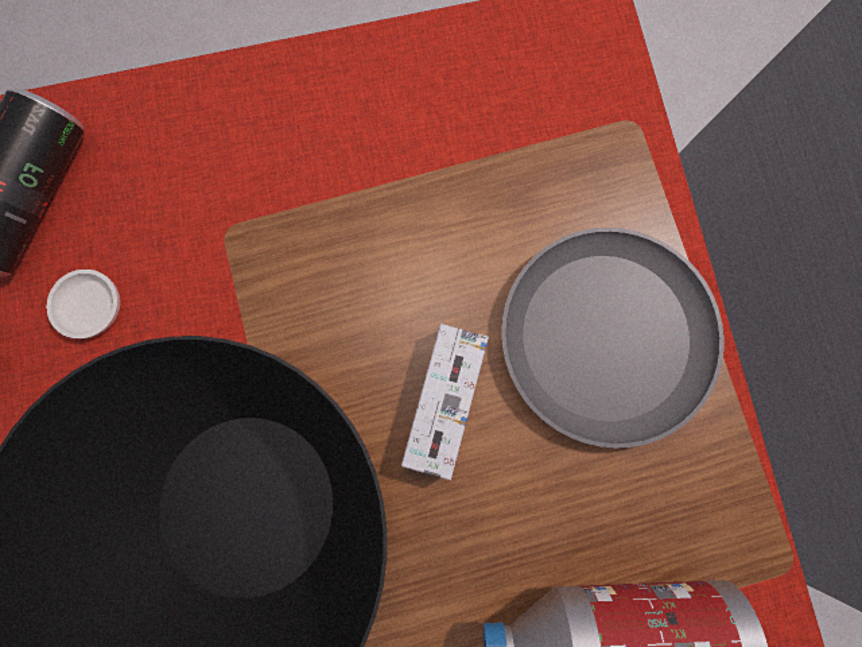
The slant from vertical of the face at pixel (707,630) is 58 deg.
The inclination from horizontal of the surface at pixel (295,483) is 0 deg.
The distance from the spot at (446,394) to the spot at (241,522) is 18.0 centimeters.
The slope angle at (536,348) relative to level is 0 deg.
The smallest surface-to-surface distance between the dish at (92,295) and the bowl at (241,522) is 8.6 centimeters.
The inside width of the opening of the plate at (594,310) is 15.8 centimeters.
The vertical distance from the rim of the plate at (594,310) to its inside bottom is 1.5 centimeters.
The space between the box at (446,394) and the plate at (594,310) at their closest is 1.2 centimeters.
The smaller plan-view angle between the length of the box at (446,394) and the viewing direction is 17 deg.
